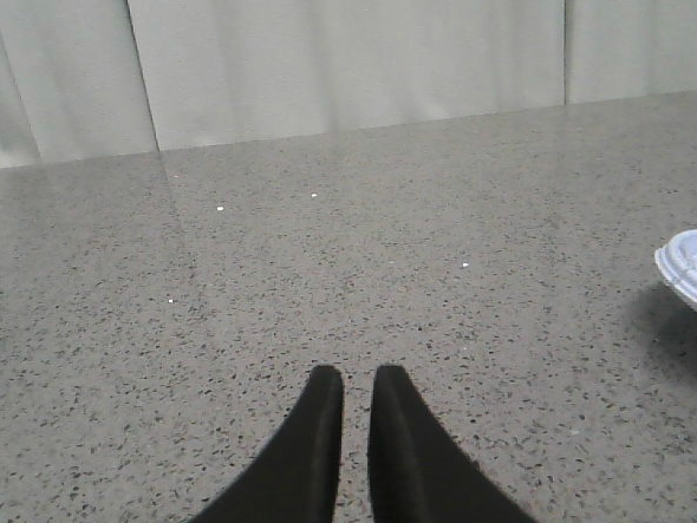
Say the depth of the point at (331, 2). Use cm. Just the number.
58
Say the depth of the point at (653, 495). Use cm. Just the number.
18
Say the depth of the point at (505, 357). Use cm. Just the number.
25
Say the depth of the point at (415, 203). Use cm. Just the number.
41
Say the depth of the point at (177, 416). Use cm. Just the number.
24
